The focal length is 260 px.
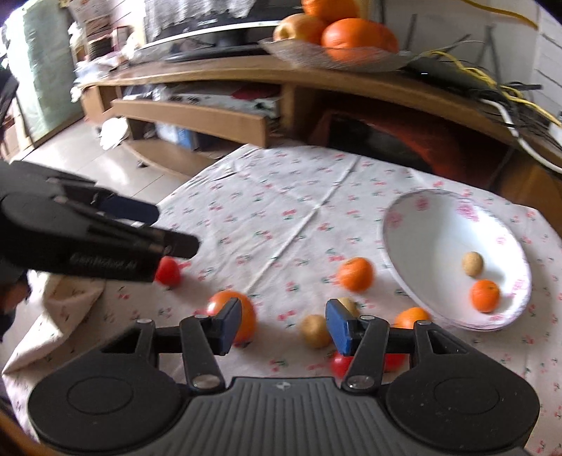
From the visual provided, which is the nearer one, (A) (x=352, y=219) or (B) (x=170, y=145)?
(A) (x=352, y=219)

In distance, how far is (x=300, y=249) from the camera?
267 millimetres

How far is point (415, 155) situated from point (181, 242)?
14.99 inches

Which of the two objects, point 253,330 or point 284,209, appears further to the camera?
point 284,209

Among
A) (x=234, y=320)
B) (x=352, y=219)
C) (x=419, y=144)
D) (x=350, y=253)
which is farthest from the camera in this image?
(x=419, y=144)

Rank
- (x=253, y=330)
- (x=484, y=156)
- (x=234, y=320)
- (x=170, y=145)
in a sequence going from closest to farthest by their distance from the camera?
(x=234, y=320)
(x=253, y=330)
(x=484, y=156)
(x=170, y=145)

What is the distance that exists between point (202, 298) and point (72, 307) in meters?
0.126

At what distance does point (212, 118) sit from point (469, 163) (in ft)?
1.644

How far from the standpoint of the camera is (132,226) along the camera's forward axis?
0.124m

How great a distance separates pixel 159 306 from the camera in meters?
0.224

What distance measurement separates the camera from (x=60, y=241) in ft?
0.250

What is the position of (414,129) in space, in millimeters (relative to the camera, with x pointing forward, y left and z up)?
(368, -220, 191)

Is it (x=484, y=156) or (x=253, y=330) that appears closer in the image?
(x=253, y=330)

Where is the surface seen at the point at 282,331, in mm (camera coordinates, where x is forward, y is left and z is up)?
(208, 0, -72)

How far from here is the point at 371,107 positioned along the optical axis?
1.356ft

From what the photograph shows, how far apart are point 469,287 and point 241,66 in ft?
1.469

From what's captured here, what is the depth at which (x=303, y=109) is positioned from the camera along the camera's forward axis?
41.6 centimetres

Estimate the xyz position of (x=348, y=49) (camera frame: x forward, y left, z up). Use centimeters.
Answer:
(25.1, -8.2, 24.0)

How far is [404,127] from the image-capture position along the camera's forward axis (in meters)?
0.373

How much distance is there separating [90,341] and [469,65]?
80.0 centimetres

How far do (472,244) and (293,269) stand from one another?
213mm

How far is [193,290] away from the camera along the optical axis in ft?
0.774

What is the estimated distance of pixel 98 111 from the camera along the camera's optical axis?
95.6 centimetres
